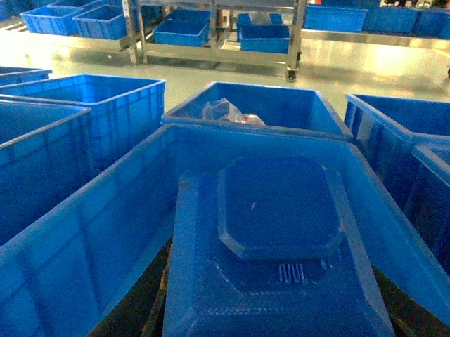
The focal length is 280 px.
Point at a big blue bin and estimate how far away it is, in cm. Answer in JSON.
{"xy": [268, 242], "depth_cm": 6.3}
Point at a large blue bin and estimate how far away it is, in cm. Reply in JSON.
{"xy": [387, 126], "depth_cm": 55.6}
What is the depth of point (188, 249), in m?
0.066
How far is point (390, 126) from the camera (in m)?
0.539
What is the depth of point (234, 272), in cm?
6.2
